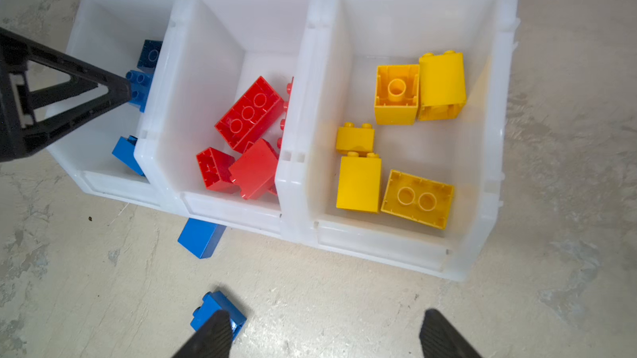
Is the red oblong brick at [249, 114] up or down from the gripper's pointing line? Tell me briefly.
You'd move up.
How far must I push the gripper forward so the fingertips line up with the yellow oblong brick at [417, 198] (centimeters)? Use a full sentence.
The approach depth from the fingertips to the yellow oblong brick at [417, 198] is about 11.6 cm.
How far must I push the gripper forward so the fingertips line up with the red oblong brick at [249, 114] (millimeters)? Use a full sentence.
Measured along the approach axis, the fingertips are short of the red oblong brick at [249, 114] by 195 mm.
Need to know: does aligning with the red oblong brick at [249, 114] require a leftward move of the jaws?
Yep
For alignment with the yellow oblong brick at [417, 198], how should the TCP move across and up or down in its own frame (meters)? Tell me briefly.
The gripper should go 0.072 m right and 0.021 m down.
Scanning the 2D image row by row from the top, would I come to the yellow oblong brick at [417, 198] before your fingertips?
Yep.
